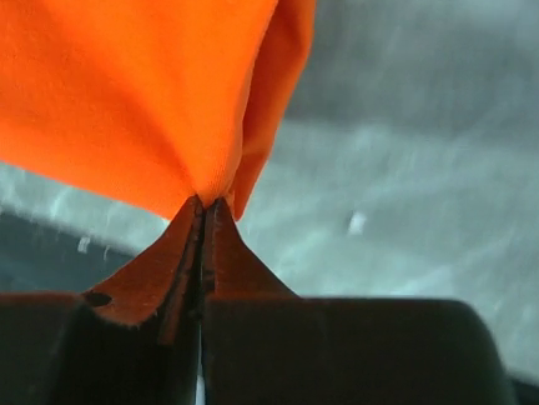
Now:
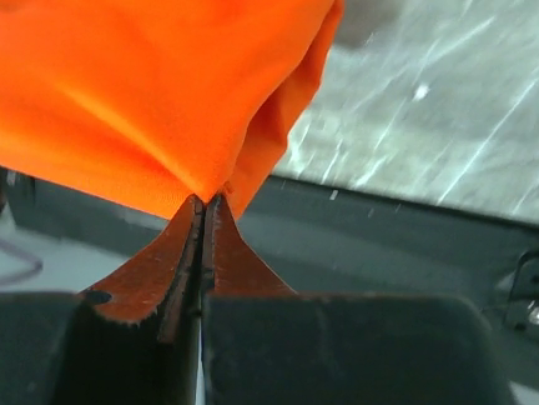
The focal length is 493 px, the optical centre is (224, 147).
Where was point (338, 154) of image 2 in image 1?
hidden
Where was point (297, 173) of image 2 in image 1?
hidden
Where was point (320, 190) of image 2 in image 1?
hidden
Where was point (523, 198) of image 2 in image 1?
hidden
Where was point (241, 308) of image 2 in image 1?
on the gripper
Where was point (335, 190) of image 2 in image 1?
hidden
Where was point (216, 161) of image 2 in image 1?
moved
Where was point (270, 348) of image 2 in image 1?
on the gripper
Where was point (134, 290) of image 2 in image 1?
on the gripper
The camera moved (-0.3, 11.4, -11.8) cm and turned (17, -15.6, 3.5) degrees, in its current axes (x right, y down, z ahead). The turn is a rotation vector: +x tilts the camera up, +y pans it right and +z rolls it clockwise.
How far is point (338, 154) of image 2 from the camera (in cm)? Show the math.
Same point in image 1: hidden, so can't triangulate
Depth by eye ≈ 32.6 cm
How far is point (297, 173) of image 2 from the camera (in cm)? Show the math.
Same point in image 1: hidden, so can't triangulate
Depth by eye ≈ 34.7 cm
